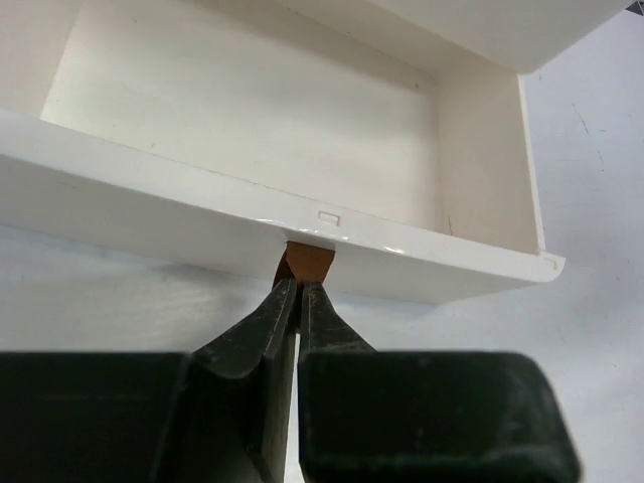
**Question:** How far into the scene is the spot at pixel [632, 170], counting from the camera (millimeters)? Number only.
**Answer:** 419

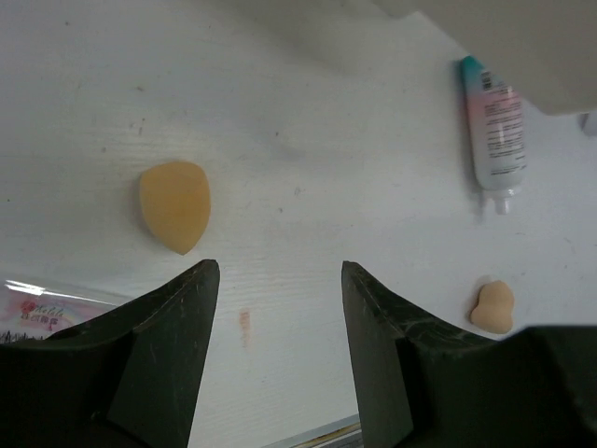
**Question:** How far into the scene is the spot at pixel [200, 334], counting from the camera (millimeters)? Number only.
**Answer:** 123

